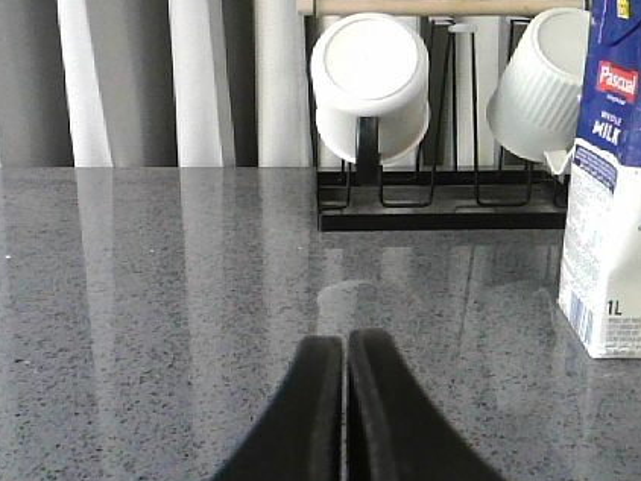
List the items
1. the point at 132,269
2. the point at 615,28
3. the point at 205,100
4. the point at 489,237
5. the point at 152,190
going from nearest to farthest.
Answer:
the point at 615,28
the point at 132,269
the point at 489,237
the point at 152,190
the point at 205,100

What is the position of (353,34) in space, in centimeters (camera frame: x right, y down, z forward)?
(2.3, -14.8, 52.7)

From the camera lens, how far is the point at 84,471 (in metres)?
0.323

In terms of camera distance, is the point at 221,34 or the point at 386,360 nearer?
the point at 386,360

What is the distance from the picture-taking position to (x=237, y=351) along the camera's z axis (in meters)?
0.410

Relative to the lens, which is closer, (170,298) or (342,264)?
(170,298)

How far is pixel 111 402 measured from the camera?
0.368m

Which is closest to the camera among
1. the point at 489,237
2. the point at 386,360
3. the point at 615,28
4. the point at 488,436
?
the point at 386,360

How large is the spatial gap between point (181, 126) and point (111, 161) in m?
0.080

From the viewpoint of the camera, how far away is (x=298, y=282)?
49.4cm

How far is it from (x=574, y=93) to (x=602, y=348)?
0.201m

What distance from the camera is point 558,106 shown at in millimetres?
525

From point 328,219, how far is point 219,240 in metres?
0.086

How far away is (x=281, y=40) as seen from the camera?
28.23 inches

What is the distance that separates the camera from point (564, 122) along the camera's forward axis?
21.11 inches

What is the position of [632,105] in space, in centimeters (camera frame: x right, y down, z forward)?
(15.1, -6.5, 35.2)

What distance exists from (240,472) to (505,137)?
0.537 meters

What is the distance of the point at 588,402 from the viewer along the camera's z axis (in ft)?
1.179

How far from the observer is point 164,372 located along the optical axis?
392 millimetres

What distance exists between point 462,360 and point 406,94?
0.201 meters

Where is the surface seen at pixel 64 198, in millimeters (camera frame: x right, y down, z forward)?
(-226, -38, 673)

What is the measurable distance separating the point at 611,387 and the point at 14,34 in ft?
2.115

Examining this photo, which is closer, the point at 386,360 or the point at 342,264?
the point at 386,360
